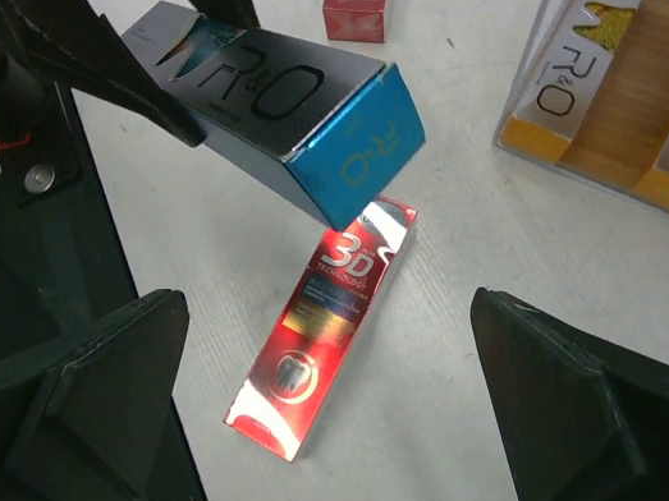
how far away is the point at (56, 432) from the camera in this shot
Answer in inches. Digits only.
Answer: 3.3
how far away is the point at (123, 394) from the camera in this shot
Answer in inches. Digits only.
Answer: 4.4
how far away is the point at (416, 334) from the camera in this shot
Answer in inches. Digits only.
Answer: 15.1
how far away is the point at (106, 444) from the camera in this shot
Answer in inches. Digits only.
Answer: 4.1
